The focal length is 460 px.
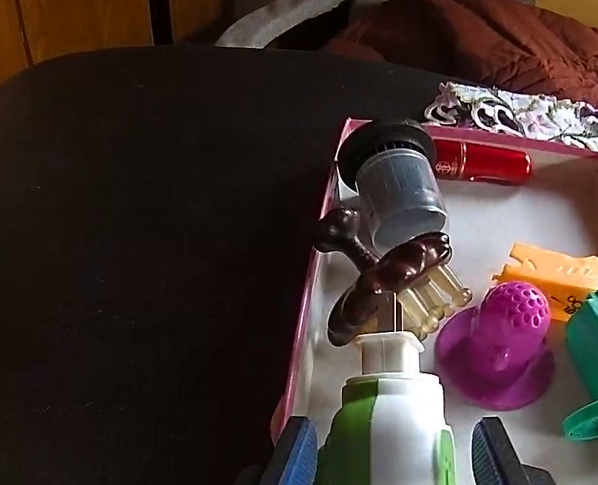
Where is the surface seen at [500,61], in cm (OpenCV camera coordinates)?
(26.4, -26.2, 55.5)

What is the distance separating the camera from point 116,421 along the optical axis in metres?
0.187

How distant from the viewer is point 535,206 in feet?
0.876

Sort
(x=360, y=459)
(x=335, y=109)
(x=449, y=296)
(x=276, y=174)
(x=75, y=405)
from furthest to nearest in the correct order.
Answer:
(x=335, y=109), (x=276, y=174), (x=75, y=405), (x=449, y=296), (x=360, y=459)

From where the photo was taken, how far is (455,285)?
0.167 metres

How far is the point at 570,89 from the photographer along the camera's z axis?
0.501m

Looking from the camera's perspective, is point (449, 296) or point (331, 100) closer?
point (449, 296)

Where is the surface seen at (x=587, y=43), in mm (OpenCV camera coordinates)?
(458, -360, 606)

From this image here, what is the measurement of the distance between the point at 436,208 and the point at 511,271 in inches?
1.88

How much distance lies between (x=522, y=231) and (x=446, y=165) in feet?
0.209

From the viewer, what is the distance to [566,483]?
14.3cm

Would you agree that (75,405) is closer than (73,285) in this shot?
Yes

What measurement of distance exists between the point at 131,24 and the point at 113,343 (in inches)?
38.85

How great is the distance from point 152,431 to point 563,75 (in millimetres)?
626

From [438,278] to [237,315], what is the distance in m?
0.105

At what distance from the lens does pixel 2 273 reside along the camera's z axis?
10.53 inches

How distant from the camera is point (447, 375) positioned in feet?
0.608

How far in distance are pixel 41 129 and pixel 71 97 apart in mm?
67

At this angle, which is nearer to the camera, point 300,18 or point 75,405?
point 75,405

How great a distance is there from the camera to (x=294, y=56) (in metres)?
0.476

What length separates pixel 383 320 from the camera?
159 mm

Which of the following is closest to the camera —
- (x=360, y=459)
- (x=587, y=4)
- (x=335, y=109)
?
(x=360, y=459)

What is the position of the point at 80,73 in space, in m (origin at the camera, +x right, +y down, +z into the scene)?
(-0.295, -0.226, 0.523)
